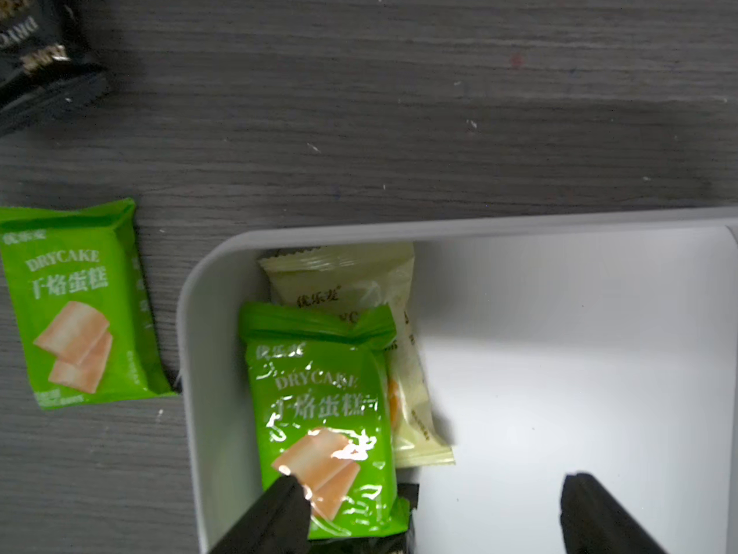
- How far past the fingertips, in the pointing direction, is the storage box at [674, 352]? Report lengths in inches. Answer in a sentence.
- The axial distance from the jaws to the storage box at [674, 352] is 2.5 inches.
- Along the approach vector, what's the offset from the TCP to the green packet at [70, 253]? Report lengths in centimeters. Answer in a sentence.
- Ignoring sideways offset, the green packet at [70, 253] is ahead of the fingertips along the tool axis by 7.1 centimeters.
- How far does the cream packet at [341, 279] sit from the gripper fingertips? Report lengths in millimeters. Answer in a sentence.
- The distance from the fingertips to the cream packet at [341, 279] is 71 millimeters.
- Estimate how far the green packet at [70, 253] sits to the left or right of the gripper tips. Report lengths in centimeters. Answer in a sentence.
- Lining my fingers up with the green packet at [70, 253] takes a sideways move of 13.1 centimeters to the left.
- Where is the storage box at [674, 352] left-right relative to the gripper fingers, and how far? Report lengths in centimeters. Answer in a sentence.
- The side offset from the fingertips to the storage box at [674, 352] works out to 9.9 centimeters to the right.
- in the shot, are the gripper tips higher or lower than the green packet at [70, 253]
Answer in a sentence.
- The gripper tips are lower in the shot.
